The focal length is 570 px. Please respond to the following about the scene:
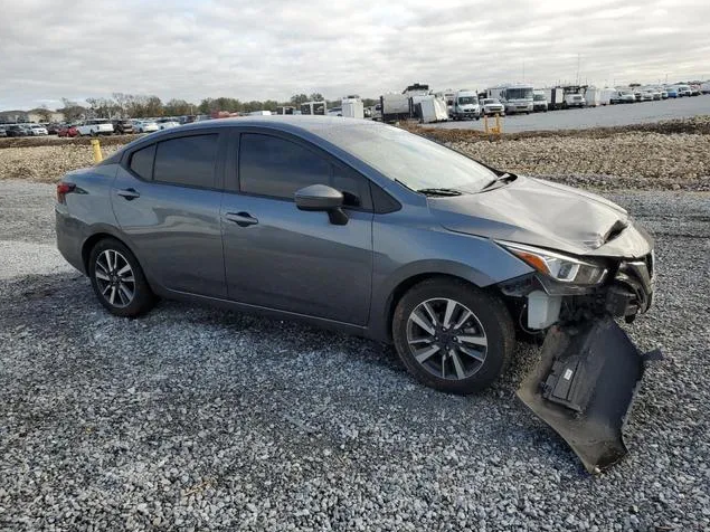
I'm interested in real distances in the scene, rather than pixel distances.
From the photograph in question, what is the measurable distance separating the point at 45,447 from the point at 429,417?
221 centimetres

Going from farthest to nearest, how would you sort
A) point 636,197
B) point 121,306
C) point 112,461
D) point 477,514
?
point 636,197 > point 121,306 > point 112,461 > point 477,514

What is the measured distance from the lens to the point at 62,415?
3.54 meters

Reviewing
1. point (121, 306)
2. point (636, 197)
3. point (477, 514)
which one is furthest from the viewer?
point (636, 197)

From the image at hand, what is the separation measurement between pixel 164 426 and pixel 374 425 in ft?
4.09

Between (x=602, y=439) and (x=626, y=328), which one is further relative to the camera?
(x=626, y=328)

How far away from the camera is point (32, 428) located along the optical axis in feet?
11.2

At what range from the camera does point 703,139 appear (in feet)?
60.1

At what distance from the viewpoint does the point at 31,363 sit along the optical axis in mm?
4266

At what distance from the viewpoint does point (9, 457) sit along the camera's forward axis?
10.3 ft

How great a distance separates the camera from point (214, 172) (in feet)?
14.4

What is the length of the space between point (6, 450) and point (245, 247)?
191cm

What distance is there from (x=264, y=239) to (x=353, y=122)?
1.34 m

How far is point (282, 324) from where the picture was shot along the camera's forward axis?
4.77 metres

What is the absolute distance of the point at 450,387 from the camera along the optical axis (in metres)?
3.55

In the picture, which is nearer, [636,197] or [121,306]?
[121,306]

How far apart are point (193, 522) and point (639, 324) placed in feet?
11.7

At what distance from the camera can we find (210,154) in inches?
175

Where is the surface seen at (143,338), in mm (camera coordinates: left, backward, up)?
(1727, -4638, -589)

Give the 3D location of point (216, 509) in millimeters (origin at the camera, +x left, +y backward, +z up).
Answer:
(659, -2698, -1157)

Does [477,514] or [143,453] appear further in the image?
[143,453]

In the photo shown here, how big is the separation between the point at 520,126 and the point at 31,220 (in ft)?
99.2

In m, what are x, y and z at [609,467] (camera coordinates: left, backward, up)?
(-1.27, -2.84, -1.01)
